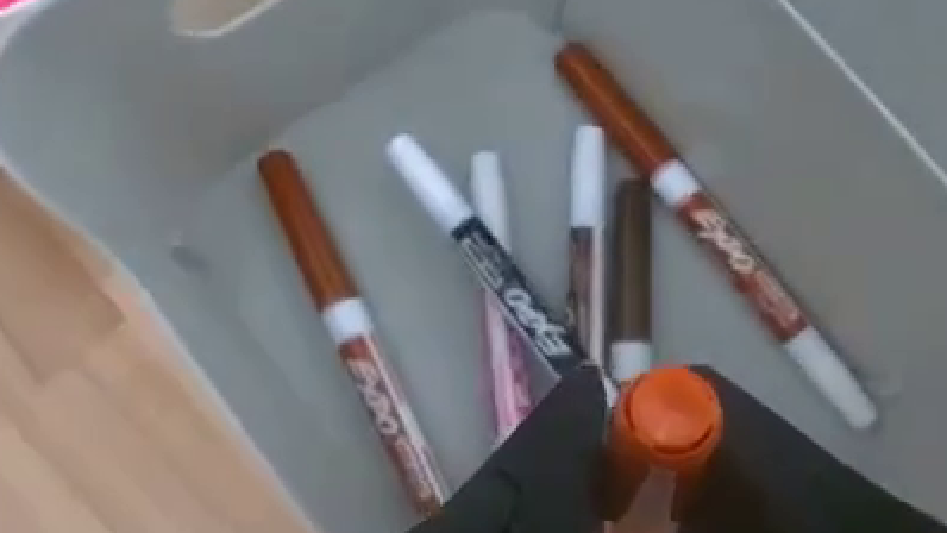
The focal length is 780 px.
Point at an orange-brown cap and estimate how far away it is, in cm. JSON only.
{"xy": [598, 89], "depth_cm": 22.2}
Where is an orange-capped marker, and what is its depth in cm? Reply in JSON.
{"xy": [665, 422], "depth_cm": 9.0}
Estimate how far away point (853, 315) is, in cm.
20.2
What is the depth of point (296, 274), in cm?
20.9
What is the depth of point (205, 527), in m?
0.196
